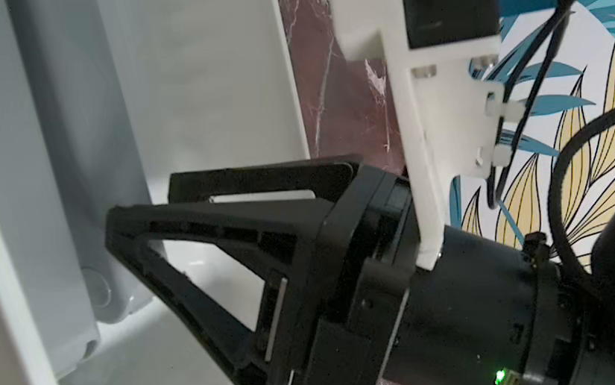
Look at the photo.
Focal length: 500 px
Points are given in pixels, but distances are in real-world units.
The distance from the point at (x=54, y=3) to the point at (x=160, y=291) is 9.4 centimeters.
The point at (x=249, y=145) appears at a camera distance of 27.1 centimeters.
The distance between the lens and the point at (x=160, y=291) is 17.5 centimeters.
Relative to the camera, the point at (x=131, y=2) is deeper than the point at (x=54, y=3) by 7.9 centimeters.
